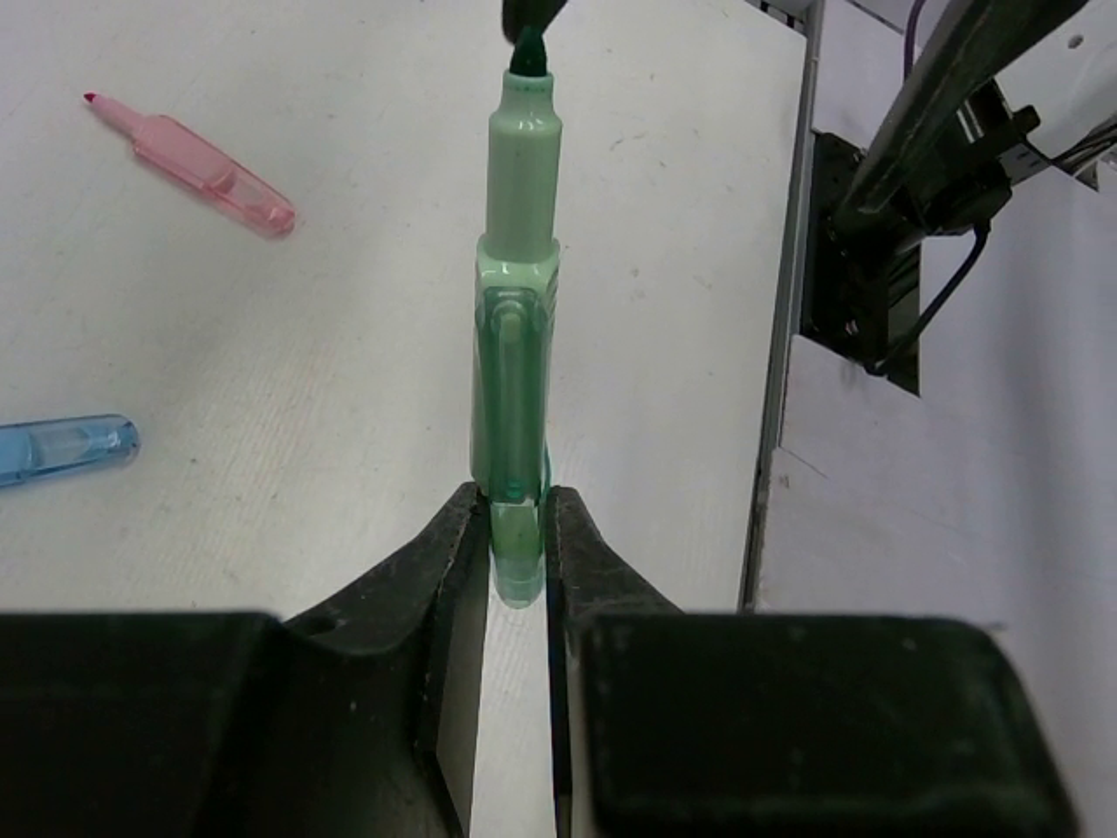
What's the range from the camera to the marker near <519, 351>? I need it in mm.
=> approx. 108 millimetres
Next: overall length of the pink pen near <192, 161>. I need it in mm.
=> approx. 120 millimetres
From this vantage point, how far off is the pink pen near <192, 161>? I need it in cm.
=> approx. 35.0 centimetres
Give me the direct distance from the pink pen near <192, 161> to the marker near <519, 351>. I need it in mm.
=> approx. 325 millimetres
